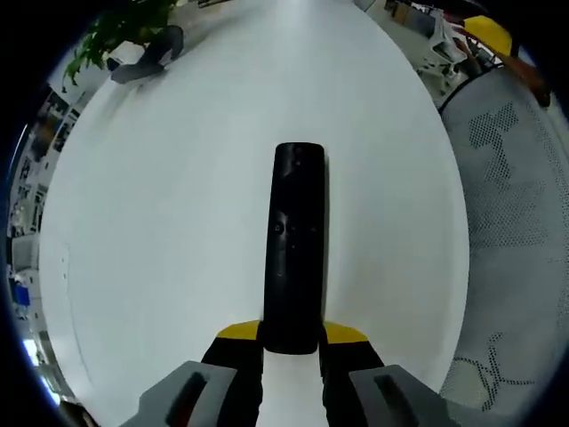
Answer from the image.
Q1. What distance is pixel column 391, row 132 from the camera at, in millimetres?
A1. 156 mm

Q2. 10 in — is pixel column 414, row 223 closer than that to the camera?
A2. yes

